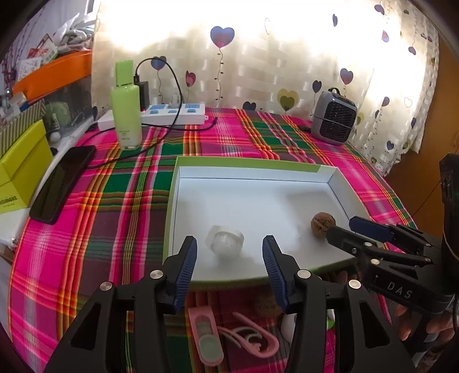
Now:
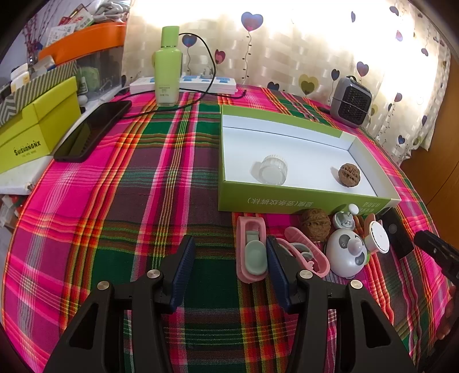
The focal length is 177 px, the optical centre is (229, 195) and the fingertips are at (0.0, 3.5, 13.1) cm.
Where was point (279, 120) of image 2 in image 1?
[245, 165]
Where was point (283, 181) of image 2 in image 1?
[237, 254]
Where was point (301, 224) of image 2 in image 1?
[252, 304]
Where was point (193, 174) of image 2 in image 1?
[147, 247]
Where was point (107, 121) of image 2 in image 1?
[72, 175]
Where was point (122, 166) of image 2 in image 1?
[86, 234]
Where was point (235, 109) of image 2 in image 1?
[194, 159]
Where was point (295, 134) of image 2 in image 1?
[263, 176]
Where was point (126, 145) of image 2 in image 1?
[88, 207]
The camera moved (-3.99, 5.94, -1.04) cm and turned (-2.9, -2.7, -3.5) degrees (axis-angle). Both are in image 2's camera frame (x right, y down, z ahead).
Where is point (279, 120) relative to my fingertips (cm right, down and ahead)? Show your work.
Match in image 1: (245, 165)
Lens distortion: too large to triangulate
Depth by eye ≈ 22.9 cm
Right of the camera ≈ 7.2 cm
Down from the camera ≈ -10.5 cm
From the fingertips = (right, down, depth) - fingertips = (7.2, -10.5, 22.9) - (0.0, 3.5, 13.1) = (7.2, -14.0, 9.8) cm
Between the fingers? no
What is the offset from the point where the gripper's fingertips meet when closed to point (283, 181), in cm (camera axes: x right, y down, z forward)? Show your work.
Match in image 1: (237, 254)
Lens distortion: small
With the camera's turn undone = (237, 254) rotated by (2.9, 2.7, 3.5) degrees = (242, 245)
Shift in y = 245 - 181 = 64 px
Pixels from centre = 245 - 195 = 50 px
Depth = (focal length · move down - pixels from centre · move ahead) / shift = (177 · 5.94 - 50 · (-1.04)) / 64 = (1051.38 - (-52)) / 64 = 1103.38 / 64 = 17.2 cm
Right of the camera ≈ 5.5 cm
Down from the camera ≈ -1.4 cm
From the fingertips = (right, down, depth) - fingertips = (5.5, -1.4, 17.2) - (0.0, 3.5, 13.1) = (5.5, -4.9, 4.1) cm
Between the fingers? no
